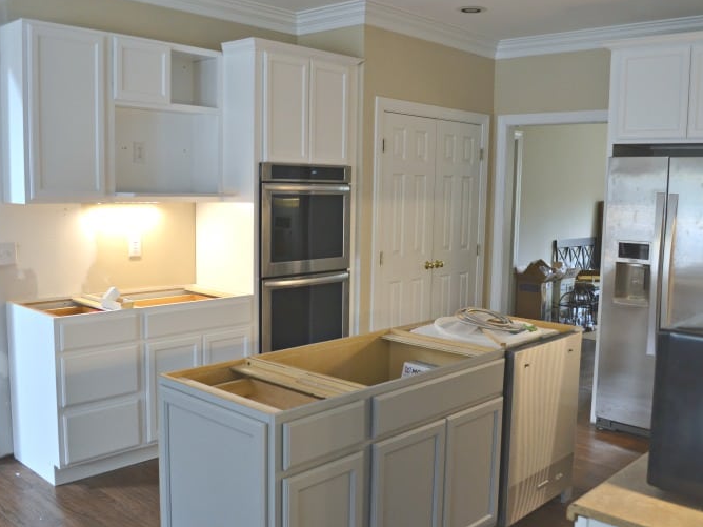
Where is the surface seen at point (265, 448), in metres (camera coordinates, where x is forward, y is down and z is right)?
(2.15, 0.54, -0.25)

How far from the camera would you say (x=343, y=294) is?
4.79 metres

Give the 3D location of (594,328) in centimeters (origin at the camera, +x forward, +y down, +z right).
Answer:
(782, 70, 260)

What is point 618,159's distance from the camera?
437 cm

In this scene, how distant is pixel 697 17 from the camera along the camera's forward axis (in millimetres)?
4601

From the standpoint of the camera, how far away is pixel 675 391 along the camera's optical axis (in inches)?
60.4

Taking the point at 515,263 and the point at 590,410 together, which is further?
the point at 515,263

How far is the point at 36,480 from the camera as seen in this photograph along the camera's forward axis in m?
3.77

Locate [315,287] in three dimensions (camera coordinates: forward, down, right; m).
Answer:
(4.62, 0.15, -0.22)

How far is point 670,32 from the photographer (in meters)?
4.75

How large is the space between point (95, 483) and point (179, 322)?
91 centimetres

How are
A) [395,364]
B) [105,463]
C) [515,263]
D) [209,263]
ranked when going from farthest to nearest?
1. [515,263]
2. [209,263]
3. [105,463]
4. [395,364]

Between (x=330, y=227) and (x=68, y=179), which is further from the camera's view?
(x=330, y=227)

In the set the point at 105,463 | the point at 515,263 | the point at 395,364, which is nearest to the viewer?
the point at 395,364

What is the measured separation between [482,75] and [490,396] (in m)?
3.33

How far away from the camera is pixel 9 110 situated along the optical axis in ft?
12.2

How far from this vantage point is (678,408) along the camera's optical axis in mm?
1534

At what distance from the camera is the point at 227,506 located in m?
2.31

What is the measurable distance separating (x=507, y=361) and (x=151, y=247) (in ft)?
7.76

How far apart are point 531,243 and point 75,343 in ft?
18.3

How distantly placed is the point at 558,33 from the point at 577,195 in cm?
394

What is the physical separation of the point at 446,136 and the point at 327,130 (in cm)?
116
